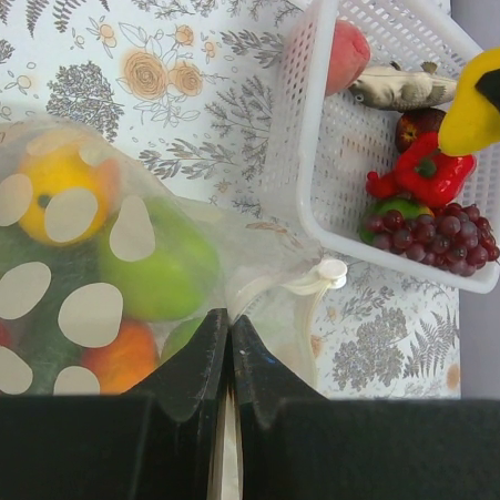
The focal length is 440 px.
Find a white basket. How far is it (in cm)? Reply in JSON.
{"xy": [326, 141], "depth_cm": 48.7}
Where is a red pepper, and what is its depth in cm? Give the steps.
Position in the image: (435, 176)
Opposite edges: (405, 152), (460, 187)
Size in the image = √((460 - 405)² + (187 - 152)²) = 65 px
Real size ≈ 6.8 cm
Distance from the camera = focal length · real size / size in the image = 440 · 6.8 / 65 = 46.0 cm
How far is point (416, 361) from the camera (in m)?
0.62
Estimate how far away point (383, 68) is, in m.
0.48
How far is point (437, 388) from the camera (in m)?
0.66
